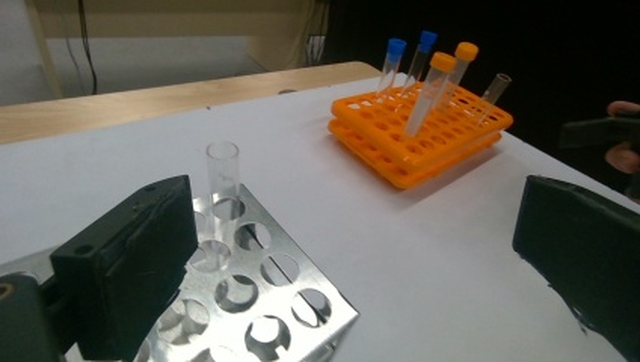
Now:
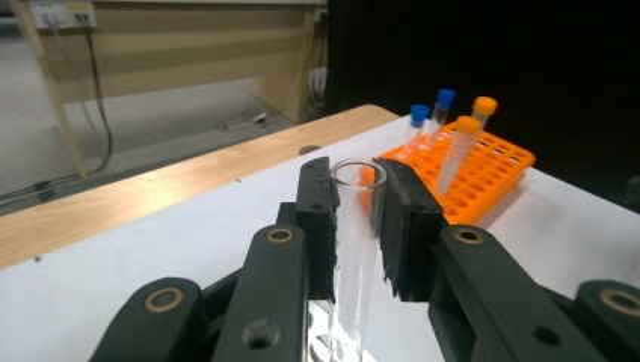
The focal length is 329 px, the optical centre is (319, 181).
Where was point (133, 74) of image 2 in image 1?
[123, 16]
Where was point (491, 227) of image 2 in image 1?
[461, 177]
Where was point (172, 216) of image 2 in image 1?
[132, 130]
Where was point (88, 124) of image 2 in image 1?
[73, 65]
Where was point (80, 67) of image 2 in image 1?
[65, 0]
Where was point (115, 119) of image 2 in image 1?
[103, 65]
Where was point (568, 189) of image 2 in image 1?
[542, 157]
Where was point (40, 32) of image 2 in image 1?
out of view
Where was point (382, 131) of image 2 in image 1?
[364, 84]
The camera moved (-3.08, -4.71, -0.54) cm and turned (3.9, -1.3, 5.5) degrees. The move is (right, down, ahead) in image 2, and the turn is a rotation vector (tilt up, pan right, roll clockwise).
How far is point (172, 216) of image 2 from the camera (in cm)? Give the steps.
Match in image 1: (132, 130)
Lens distortion: small
With the camera's turn undone = (132, 130) rotated by (-3.9, 1.3, -5.5) degrees = (140, 171)
Shift in y = 171 - 216 = -45 px
Pixels from centre = 171 - 181 = -10 px
Depth = (focal length * move down - pixels from centre * move ahead) / shift = (329 * (-4.71) - (-10) * (-0.54)) / (-45) = (-1549.59 - 5.4) / (-45) = -1554.99 / (-45) = 34.6 cm
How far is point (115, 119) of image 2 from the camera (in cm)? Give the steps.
Match in image 1: (103, 65)
Lens distortion: small
With the camera's turn undone = (103, 65) rotated by (-3.9, 1.3, -5.5) degrees = (109, 111)
Shift in y = 111 - 119 = -8 px, too small to triangulate
Depth: about 185.1 cm
